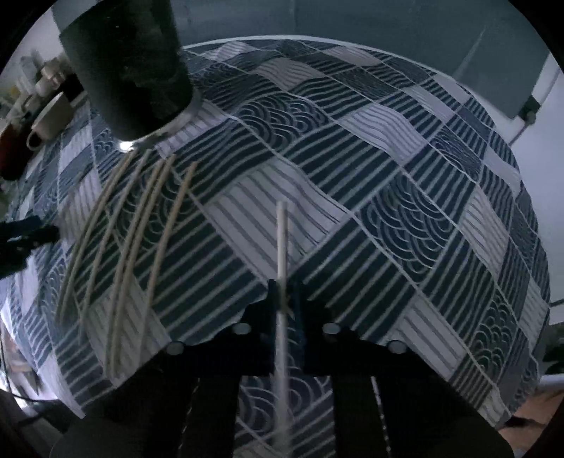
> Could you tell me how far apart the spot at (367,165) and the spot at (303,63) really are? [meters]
0.198 m.
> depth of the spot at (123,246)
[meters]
0.137 m.
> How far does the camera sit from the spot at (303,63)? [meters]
0.233 m.
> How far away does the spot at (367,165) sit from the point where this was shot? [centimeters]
16.3 cm.
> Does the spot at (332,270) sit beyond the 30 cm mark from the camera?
No.
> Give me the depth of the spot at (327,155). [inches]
6.5 in.
